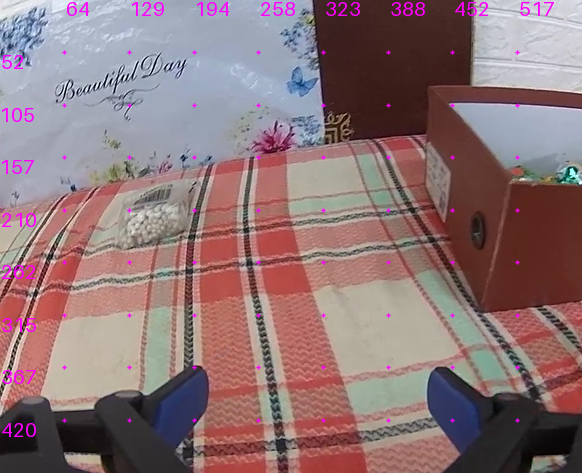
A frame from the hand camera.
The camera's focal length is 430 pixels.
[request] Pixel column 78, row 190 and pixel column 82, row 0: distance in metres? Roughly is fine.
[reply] about 0.24 meters
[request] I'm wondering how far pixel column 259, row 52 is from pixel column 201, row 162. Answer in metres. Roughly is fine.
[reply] about 0.15 meters
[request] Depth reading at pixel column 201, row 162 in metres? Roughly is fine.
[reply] about 0.52 meters
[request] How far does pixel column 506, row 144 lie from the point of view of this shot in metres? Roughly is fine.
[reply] about 0.37 meters
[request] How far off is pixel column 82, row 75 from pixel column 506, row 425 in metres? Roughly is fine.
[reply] about 0.52 meters
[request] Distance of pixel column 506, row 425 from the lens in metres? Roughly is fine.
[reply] about 0.08 meters
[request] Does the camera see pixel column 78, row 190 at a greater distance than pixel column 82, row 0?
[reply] yes
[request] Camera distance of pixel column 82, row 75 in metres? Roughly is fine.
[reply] about 0.44 meters
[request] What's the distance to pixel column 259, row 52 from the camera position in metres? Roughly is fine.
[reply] about 0.46 meters
